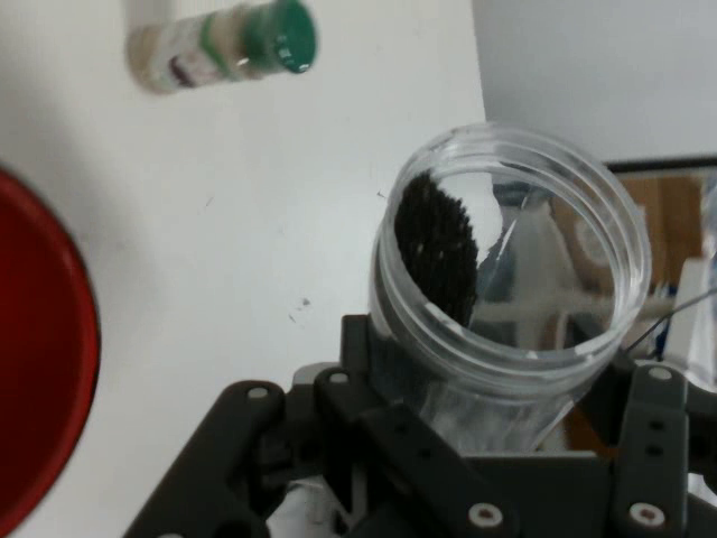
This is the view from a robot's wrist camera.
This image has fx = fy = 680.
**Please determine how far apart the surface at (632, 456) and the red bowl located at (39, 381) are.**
26.0 centimeters.

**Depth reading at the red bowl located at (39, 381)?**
29.5 centimeters.

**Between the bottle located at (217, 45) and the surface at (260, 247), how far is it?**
16.0 centimeters.

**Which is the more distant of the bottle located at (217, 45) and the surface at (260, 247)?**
The surface at (260, 247).

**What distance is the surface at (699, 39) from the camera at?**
89.3 centimeters.

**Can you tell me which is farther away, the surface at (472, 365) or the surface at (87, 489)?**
The surface at (87, 489).

